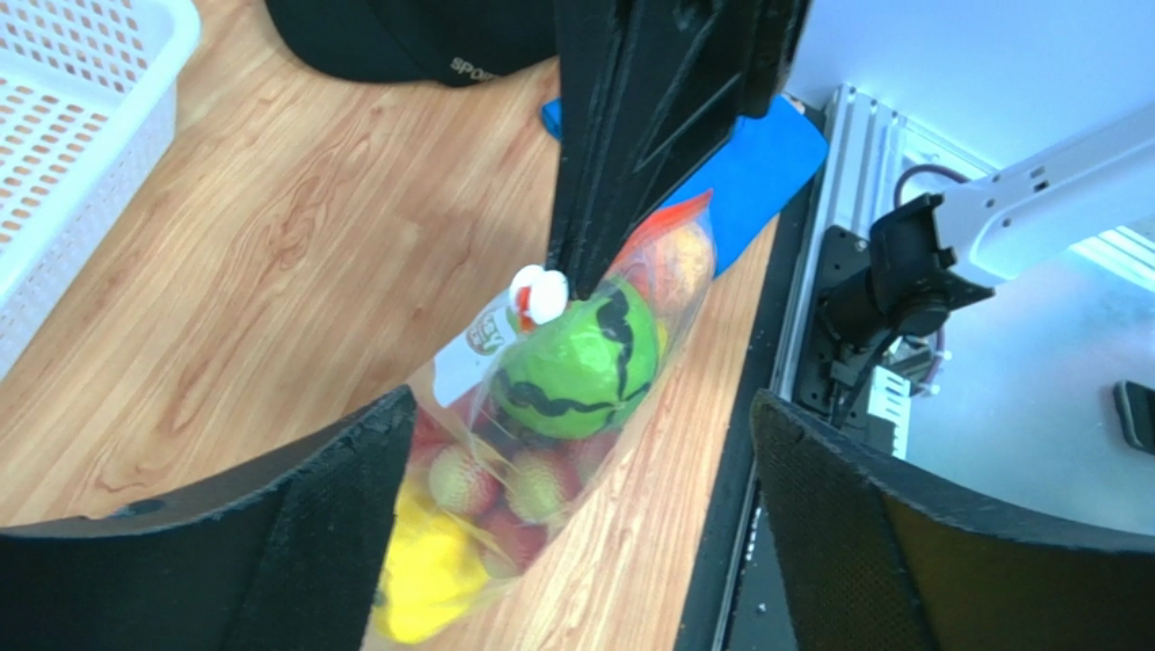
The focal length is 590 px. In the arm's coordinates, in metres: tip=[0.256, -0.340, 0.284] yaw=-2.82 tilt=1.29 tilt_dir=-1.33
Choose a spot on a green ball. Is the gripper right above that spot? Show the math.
Green ball: pixel (571, 383)
Where the gripper would land: (474, 511)
Error right in the picture ≈ 0.002 m
Error up in the picture ≈ 0.012 m
Picture right, in the arm's axes = (cos(yaw), sin(yaw)) = (cos(-2.82), sin(-2.82)) = (-0.949, -0.316)
Picture up, in the arm's axes = (-sin(yaw), cos(yaw)) = (0.316, -0.949)
Move = error right × picture right + error up × picture up = 0.002 × (-0.949, -0.316) + 0.012 × (0.316, -0.949) = (0.002, -0.012) m
New position = tip + move = (0.256, -0.340) + (0.002, -0.012) = (0.258, -0.352) m
Distance to move = √(0.002² + (-0.012)²) = 0.012 m
Lined up (within 0.02 m)? 0.012 < 0.02, so yes
